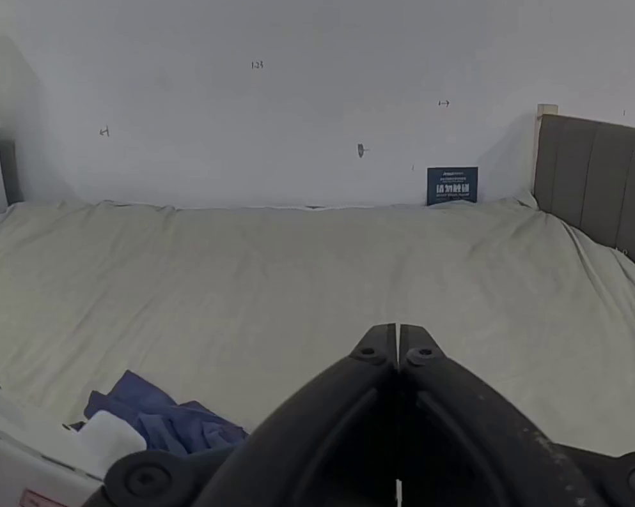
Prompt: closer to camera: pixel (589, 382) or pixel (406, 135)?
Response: Pixel (589, 382).

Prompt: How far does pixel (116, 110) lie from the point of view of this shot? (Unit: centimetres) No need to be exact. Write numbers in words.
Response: One hundred nineteen centimetres.

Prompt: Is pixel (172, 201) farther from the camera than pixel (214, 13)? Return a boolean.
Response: True

